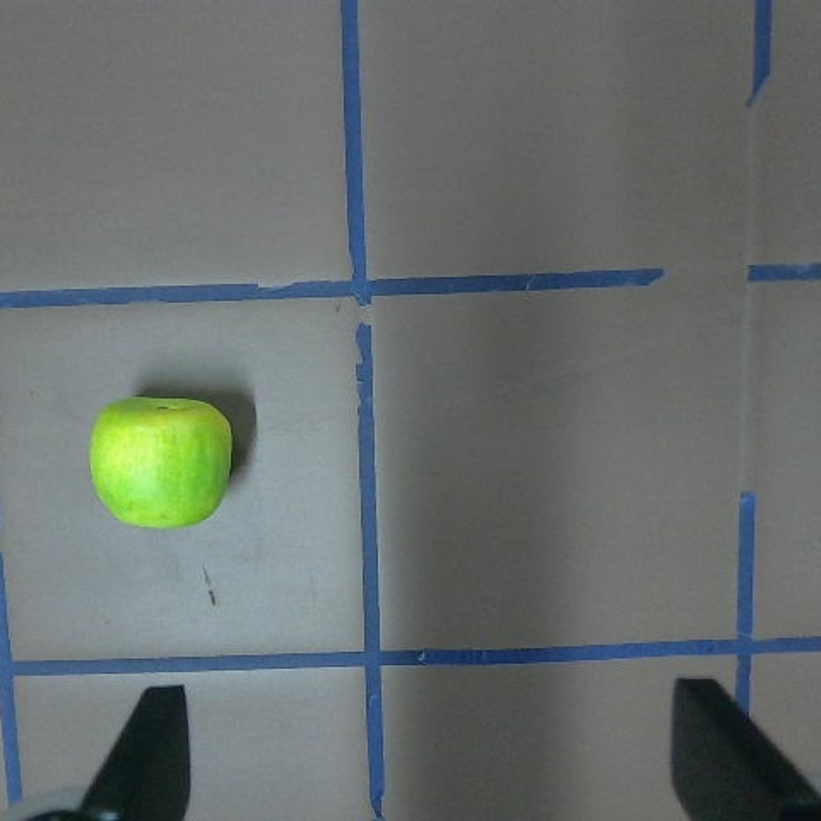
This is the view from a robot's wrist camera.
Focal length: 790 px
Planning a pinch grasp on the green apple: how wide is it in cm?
7.4
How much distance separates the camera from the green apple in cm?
42.1
